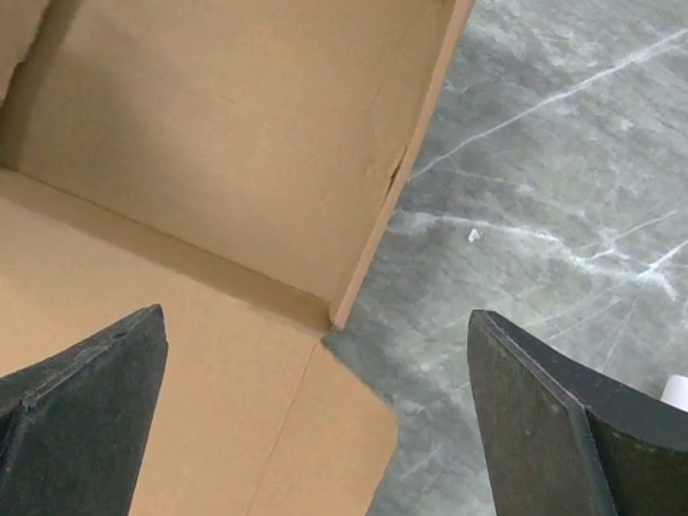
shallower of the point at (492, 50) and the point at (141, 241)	The point at (141, 241).
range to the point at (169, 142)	36.7 cm.
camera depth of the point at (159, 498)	27.8 cm.
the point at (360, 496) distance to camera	27.2 cm.
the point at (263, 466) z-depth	27.6 cm.
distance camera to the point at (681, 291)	35.3 cm.
